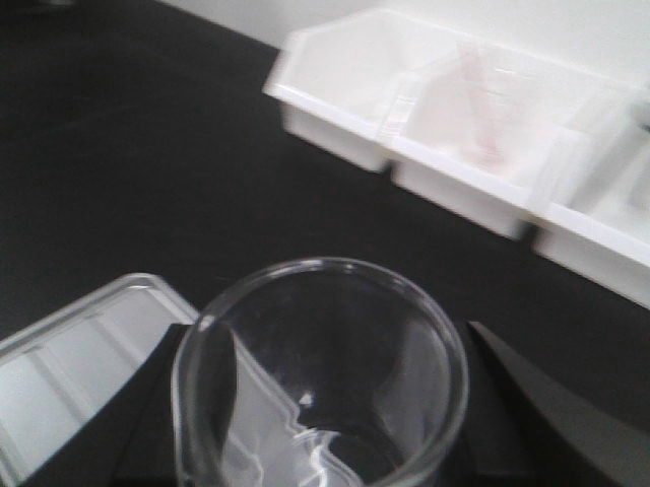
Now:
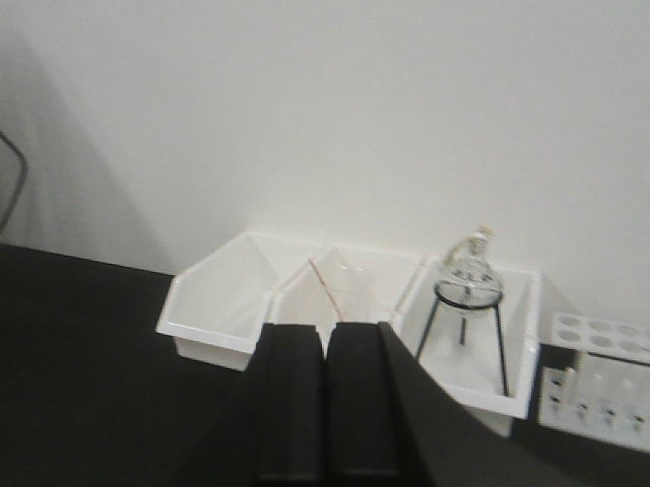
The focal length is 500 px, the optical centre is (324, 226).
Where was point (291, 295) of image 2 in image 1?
[437, 83]
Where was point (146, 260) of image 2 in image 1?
[264, 29]
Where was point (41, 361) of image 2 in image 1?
[139, 98]
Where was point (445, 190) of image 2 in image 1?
out of view
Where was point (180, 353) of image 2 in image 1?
[285, 127]
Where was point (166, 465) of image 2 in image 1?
[252, 228]
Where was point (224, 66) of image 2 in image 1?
out of view
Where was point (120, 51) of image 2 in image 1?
out of view
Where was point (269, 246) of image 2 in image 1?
[413, 32]
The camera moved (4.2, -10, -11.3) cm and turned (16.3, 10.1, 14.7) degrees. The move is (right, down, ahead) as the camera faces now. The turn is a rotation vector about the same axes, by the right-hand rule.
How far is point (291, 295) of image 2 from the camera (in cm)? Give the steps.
Match in image 1: (437, 83)
Lens distortion: small
Without the rotation = (437, 83) rotated by (-16.3, -10.1, -14.7) degrees = (325, 218)
Disparity in y = 218 − 295 = -77 px
Pixels from centre = 218 − 226 = -8 px
Depth = (focal length × move down − pixels from centre × move ahead) / disparity = (500 × (-10) − (-8) × (-11.3)) / (-77) = (-5000 − 90.4) / (-77) = -5090.4 / (-77) = 66.1 cm
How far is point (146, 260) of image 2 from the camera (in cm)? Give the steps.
Match in image 1: (264, 29)
Lens distortion: small
Without the rotation = (264, 29) rotated by (-16.3, -10.1, -14.7) degrees = (149, 206)
Disparity in y = 206 − 260 = -54 px
Pixels from centre = 206 − 226 = -20 px
Depth = (focal length × move down − pixels from centre × move ahead) / disparity = (500 × (-10) − (-20) × (-11.3)) / (-54) = (-5000 − 226) / (-54) = -5226 / (-54) = 96.8 cm
